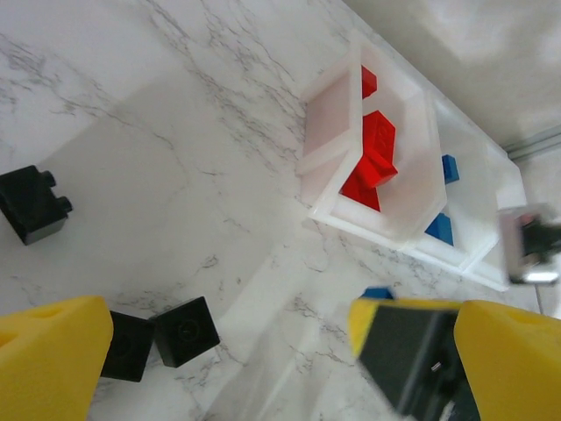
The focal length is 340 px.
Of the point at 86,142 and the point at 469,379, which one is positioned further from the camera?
the point at 86,142

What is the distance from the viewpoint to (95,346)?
0.087 meters

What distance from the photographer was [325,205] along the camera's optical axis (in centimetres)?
28.7

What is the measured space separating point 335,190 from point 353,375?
16.6 cm

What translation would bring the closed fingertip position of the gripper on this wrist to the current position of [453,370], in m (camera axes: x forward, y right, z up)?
(0.072, 0.085, -0.050)

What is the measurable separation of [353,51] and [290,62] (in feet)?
0.286

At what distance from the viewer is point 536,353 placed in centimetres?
6.9

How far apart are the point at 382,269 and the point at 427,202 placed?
3.50 inches

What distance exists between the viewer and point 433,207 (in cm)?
32.9

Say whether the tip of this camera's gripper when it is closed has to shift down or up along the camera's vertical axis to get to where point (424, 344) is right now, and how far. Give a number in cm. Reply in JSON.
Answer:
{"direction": "down", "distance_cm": 3.7}

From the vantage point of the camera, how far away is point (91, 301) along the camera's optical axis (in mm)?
86

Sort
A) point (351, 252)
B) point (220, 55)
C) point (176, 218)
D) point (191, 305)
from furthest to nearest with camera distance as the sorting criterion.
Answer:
point (351, 252), point (220, 55), point (176, 218), point (191, 305)

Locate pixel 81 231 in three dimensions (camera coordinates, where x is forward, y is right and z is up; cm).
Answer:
(20.7, -12.1, -1.3)

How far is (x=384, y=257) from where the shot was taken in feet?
1.244

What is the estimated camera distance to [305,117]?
36.7cm

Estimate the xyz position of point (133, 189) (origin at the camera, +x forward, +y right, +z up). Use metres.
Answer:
(0.234, -0.100, 0.014)

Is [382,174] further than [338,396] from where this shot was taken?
Yes

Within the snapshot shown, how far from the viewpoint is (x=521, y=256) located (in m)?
0.167

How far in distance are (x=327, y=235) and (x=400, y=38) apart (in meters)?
0.413

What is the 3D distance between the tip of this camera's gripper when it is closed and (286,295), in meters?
0.194

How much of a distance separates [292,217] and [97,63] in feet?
0.637

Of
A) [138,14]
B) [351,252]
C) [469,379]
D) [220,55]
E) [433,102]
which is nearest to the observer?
[469,379]

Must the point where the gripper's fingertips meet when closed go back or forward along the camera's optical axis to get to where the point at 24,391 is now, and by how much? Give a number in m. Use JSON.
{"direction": "back", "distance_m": 0.032}

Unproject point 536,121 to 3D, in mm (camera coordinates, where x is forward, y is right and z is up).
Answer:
(704, 534, 182)

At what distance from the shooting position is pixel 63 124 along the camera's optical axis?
219 millimetres

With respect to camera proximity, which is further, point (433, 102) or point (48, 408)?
point (433, 102)

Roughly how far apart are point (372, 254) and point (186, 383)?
227mm
